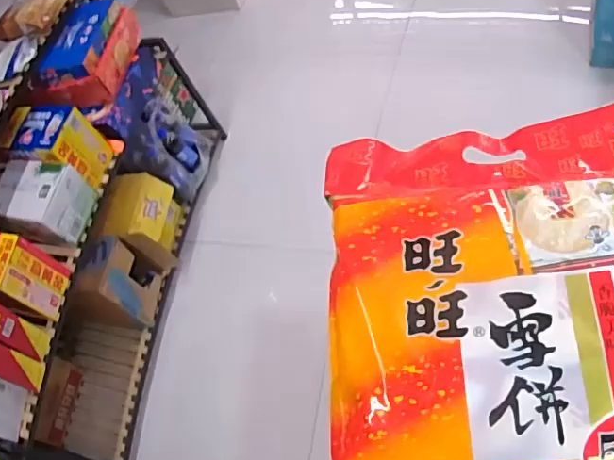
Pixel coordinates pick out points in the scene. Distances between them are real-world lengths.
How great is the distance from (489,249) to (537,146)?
0.466ft

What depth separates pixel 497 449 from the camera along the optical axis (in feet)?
1.230

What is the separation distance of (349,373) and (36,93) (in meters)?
1.405

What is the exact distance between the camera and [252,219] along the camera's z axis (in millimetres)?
1826

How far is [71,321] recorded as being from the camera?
1906mm

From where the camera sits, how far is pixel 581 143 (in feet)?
1.676

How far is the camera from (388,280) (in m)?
0.465

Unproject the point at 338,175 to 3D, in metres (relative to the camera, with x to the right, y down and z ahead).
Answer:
(0.031, -0.054, 0.576)

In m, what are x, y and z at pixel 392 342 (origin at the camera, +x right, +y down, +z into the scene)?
(0.065, 0.086, 0.437)

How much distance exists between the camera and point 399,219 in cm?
49.6

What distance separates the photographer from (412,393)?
0.412 meters

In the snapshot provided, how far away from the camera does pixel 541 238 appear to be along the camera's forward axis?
0.450 m

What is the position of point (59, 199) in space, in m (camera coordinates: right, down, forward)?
(-0.637, -0.078, 1.369)

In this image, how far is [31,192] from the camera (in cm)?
137.4
